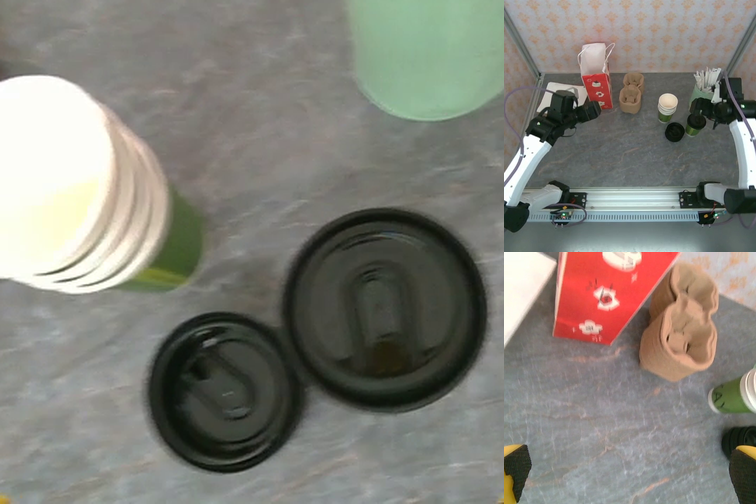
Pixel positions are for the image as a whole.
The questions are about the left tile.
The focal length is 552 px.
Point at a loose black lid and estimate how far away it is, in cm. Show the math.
Location: (224, 390)
Edges: (186, 321), (257, 462)
Apparent span = sqrt((257 - 186)**2 + (462 - 321)**2) = 158 px
True span ~ 8.8 cm
Depth = focal length * true span / apparent span = 552 * 8.8 / 158 = 30.7 cm
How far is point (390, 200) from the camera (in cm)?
35.0
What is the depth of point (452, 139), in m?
0.343
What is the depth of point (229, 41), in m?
0.390
